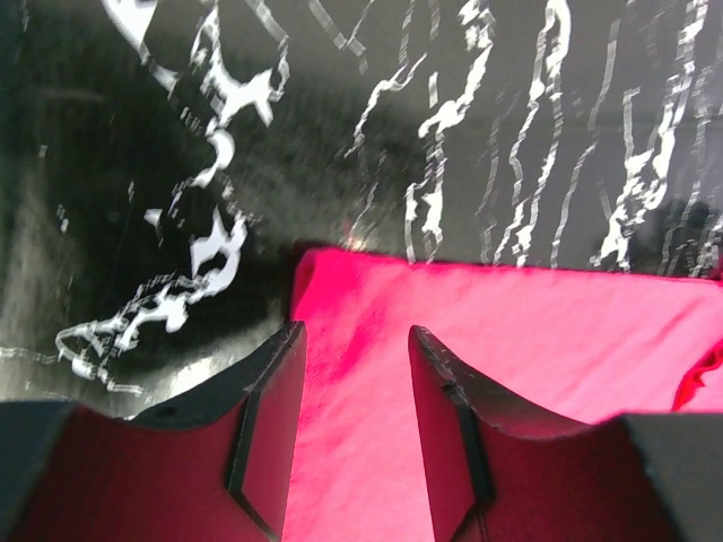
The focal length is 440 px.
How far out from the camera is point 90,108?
0.113 meters

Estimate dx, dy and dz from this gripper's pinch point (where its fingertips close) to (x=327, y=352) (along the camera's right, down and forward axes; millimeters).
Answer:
(-12, 11, 23)

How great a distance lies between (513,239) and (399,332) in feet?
0.259

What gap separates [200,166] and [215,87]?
2.3 centimetres

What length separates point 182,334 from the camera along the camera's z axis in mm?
142

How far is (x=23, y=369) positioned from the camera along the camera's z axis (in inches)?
4.72

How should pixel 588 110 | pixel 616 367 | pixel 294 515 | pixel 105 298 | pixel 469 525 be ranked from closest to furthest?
pixel 469 525
pixel 105 298
pixel 294 515
pixel 588 110
pixel 616 367

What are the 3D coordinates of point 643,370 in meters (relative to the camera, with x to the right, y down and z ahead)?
(0.225, 0.077, 0.350)

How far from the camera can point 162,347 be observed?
0.456 ft

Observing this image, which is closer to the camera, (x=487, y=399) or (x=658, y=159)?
(x=487, y=399)

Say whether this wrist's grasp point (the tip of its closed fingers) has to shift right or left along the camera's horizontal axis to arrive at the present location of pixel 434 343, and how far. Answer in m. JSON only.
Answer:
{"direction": "right", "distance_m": 0.021}

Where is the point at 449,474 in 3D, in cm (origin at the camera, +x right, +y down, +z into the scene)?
(1.5, 3.6, 7.9)

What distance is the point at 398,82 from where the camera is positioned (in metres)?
0.161

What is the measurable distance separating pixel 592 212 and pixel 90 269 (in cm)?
25.0

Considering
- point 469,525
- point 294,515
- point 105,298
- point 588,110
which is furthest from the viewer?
point 588,110

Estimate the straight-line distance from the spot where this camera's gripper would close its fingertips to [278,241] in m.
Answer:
0.041

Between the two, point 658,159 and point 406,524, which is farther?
point 658,159

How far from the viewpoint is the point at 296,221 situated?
15.4 centimetres

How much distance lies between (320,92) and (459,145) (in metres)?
0.068

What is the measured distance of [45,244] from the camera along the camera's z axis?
0.379ft

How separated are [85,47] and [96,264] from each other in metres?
0.056

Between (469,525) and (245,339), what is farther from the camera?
(245,339)

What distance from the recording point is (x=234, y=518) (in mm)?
69

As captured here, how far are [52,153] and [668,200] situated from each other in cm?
34.9

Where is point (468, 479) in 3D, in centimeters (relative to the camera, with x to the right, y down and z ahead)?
(1.5, 3.0, 6.4)

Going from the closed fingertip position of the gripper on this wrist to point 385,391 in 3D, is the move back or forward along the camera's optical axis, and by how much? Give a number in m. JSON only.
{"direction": "forward", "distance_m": 0.045}

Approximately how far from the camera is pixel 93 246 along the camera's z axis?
122 millimetres
